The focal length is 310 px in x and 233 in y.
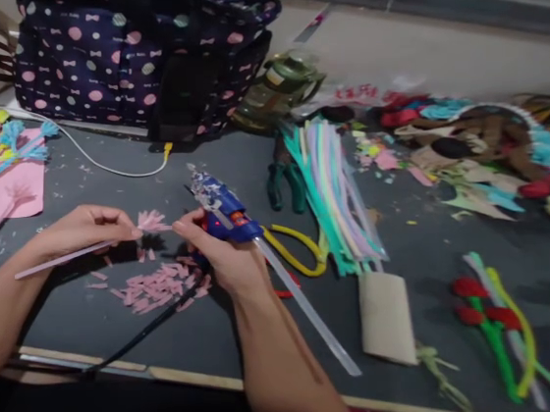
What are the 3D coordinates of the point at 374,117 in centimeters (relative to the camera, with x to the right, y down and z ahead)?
(18.2, -23.9, 77.7)

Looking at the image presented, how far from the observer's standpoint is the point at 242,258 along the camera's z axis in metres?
0.333

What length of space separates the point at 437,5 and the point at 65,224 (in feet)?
1.936

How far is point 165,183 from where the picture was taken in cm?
46.0

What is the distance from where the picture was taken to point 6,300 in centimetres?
23.8

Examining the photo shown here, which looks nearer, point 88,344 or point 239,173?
point 88,344

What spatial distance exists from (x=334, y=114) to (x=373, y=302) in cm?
41.0

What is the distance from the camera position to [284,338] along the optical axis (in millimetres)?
349

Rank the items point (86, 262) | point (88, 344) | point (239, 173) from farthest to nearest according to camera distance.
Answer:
point (239, 173), point (86, 262), point (88, 344)

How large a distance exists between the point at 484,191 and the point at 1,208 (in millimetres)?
801

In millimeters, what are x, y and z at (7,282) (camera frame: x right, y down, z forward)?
(-242, 108, 240)

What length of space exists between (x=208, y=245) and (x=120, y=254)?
13.6cm

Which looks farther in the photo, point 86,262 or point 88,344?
point 86,262

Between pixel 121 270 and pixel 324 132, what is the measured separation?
0.448 meters

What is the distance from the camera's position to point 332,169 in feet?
1.938

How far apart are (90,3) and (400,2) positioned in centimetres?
40.3

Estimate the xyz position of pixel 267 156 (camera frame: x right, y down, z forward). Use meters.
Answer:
(-0.010, -0.113, 0.594)

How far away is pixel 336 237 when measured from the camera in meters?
0.523

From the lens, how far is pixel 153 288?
371 millimetres

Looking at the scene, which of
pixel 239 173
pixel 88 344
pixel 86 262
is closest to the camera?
pixel 88 344

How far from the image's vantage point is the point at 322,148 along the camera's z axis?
60.2 cm

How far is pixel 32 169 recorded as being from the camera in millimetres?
360
